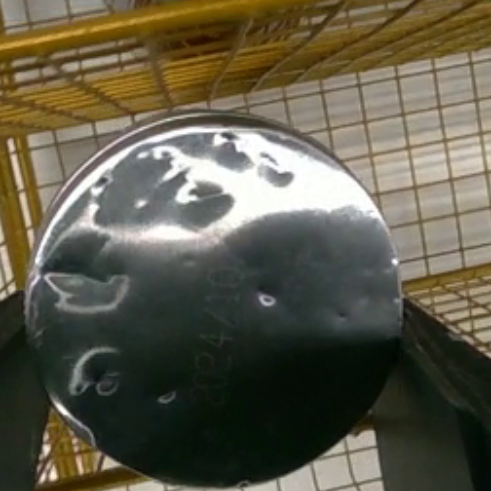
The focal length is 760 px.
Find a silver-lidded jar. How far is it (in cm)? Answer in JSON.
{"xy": [213, 295], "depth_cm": 11.3}
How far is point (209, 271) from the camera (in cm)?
11.3
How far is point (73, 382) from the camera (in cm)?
11.5
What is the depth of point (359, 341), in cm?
11.6
